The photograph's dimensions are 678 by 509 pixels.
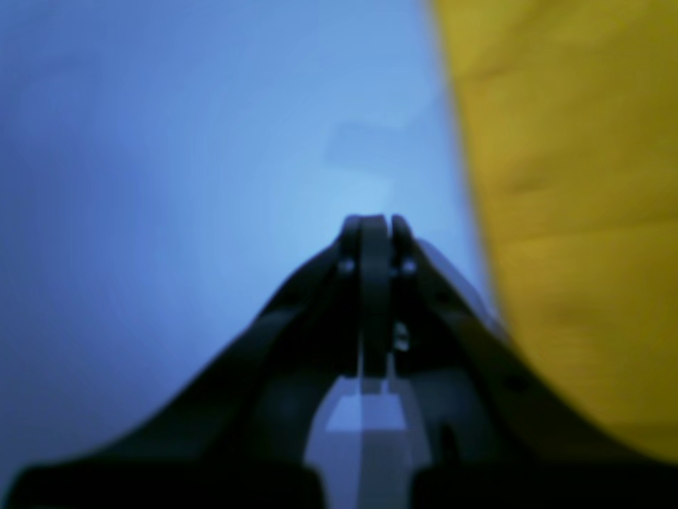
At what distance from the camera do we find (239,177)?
153 millimetres

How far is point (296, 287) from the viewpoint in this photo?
9.1 centimetres

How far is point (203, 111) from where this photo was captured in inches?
6.61

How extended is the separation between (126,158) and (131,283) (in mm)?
58

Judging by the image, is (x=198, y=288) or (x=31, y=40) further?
(x=31, y=40)

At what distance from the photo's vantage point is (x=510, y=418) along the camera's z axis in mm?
56

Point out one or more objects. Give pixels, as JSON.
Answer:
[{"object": "T-shirt", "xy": [654, 213]}]

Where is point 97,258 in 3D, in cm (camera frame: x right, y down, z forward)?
(-10.6, 0.2, 17.8)

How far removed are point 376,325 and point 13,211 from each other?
0.212m

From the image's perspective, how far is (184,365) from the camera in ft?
0.478

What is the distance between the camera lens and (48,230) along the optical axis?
19.5 centimetres

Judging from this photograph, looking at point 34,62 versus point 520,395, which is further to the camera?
point 34,62

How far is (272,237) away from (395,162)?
5.1cm

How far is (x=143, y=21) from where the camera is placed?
0.648 feet

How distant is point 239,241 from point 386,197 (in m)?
0.058

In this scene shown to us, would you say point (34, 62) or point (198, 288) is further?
point (34, 62)

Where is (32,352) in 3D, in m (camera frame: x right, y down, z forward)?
(-0.137, 0.044, 0.183)

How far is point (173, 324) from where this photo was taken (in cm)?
15.2
